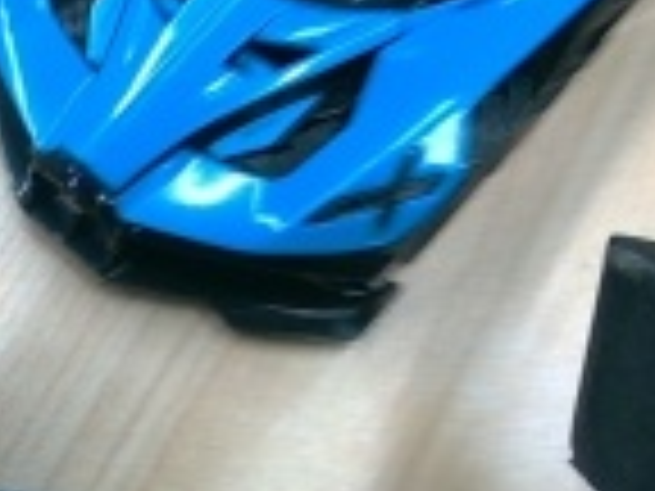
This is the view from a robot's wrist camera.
Taking depth into account, the surface at <179, 438> and the surface at <120, 238> are 1.0 inches apart.
Going straight from the surface at <161, 15> to the surface at <402, 156> covers 1.2 inches.
The depth of the surface at <161, 15> is 4.2 inches.
The distance from the camera to the surface at <452, 434> comes out to 4.7 inches.
The real-world distance between the surface at <452, 434> and the surface at <93, 38> is approximately 2.4 inches.
The surface at <93, 38> appears at a camera distance of 4.2 inches.
